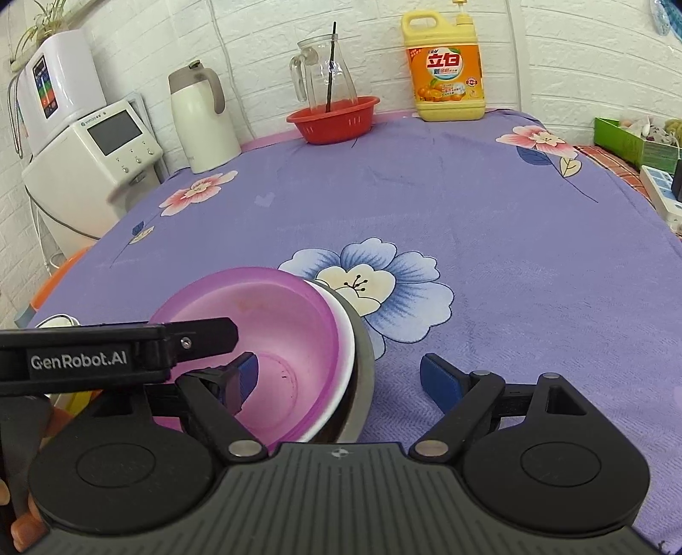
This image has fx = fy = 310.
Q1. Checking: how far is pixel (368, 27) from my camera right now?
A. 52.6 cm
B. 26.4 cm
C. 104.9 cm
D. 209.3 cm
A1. A

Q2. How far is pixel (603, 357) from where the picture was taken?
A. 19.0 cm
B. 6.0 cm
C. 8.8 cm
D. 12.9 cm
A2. D

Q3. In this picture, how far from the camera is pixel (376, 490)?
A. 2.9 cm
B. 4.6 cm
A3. B

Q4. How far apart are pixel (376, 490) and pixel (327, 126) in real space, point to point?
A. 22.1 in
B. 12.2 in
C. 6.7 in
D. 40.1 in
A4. A

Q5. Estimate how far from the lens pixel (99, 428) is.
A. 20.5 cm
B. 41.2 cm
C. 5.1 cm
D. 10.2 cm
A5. C

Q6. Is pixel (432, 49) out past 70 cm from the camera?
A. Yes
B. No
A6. B

